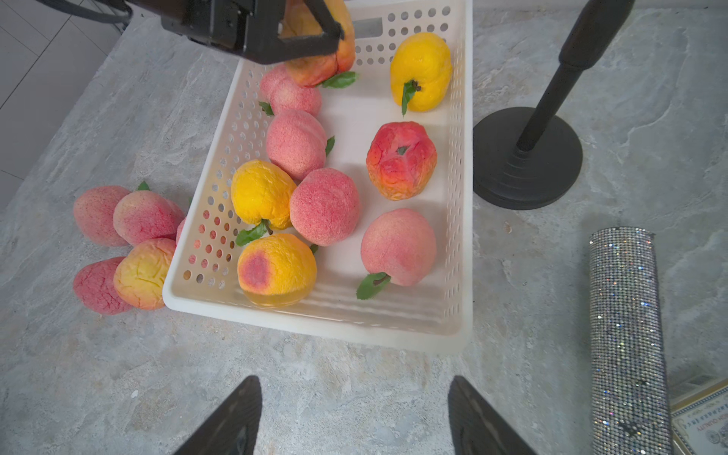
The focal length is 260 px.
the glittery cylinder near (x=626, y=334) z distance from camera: 7.4 inches
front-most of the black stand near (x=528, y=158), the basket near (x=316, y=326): The basket
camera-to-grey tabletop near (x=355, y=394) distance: 9.6 inches
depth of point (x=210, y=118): 16.2 inches
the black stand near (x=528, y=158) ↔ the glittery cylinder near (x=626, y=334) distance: 6.4 inches
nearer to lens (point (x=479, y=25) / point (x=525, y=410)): Point (x=525, y=410)
